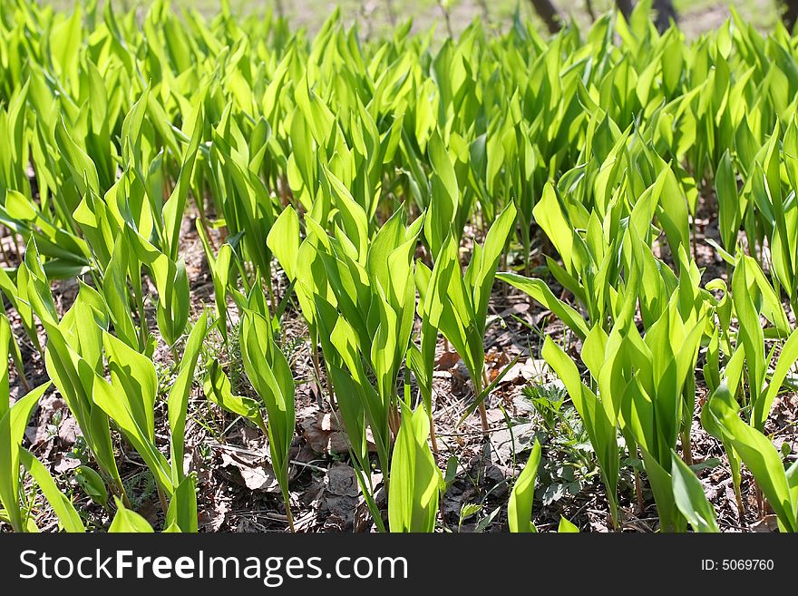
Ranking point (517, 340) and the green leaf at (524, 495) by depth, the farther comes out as point (517, 340).
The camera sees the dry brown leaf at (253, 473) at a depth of 100.3 centimeters.
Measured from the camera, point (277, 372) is 88.0 centimeters away.
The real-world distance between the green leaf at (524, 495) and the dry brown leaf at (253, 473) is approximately 28.3 centimeters.
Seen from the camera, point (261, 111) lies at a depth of 126.0 centimeters.
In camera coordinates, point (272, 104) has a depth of 124.4 centimeters.
